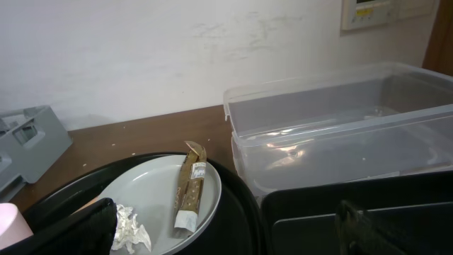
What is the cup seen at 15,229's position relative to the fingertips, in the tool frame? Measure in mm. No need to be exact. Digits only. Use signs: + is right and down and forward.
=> -215, 122, 96
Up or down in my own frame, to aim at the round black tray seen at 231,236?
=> down
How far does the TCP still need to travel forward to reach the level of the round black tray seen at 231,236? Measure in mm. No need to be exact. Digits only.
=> 124
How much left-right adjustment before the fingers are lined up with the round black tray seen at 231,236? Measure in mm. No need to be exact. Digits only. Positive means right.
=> 8
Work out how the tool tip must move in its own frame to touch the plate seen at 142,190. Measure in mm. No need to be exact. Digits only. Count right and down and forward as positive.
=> -132, 173, 218
